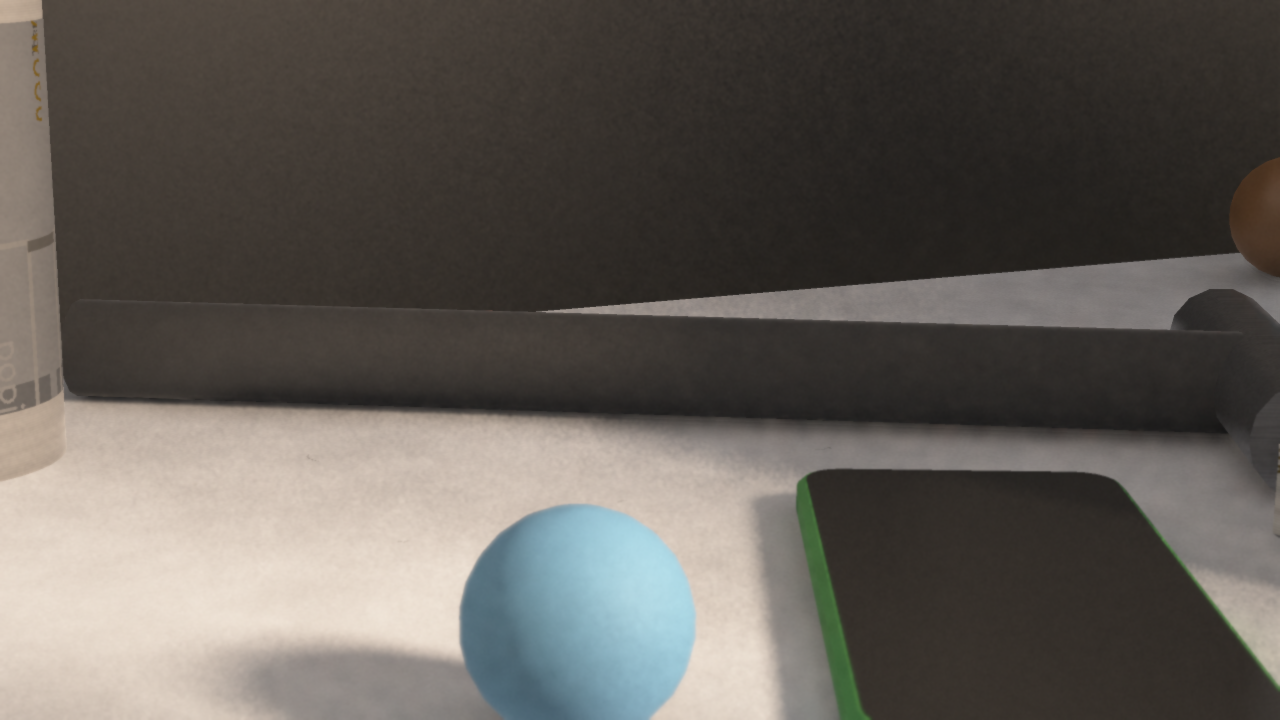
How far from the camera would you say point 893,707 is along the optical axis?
0.996 ft

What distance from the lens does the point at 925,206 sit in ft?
2.664

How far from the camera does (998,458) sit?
472mm

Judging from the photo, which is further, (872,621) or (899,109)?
(899,109)

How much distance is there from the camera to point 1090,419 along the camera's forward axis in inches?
19.23

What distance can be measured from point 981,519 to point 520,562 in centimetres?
13.2

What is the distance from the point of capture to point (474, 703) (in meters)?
0.325

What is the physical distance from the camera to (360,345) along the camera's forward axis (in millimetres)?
500

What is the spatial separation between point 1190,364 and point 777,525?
125 millimetres

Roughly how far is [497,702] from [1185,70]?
24.97 inches

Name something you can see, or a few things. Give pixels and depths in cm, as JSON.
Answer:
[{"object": "hammer", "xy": [700, 365], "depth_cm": 49.2}]

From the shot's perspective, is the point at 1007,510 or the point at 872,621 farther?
the point at 1007,510

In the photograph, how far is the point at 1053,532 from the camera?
38.9cm

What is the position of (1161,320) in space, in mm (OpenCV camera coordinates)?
(164, -12, 632)

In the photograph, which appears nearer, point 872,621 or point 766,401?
point 872,621

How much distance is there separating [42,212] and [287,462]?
7.8 centimetres

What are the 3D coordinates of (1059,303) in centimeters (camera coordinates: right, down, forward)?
(13.7, -1.8, 65.7)

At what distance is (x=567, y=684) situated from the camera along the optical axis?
0.292m
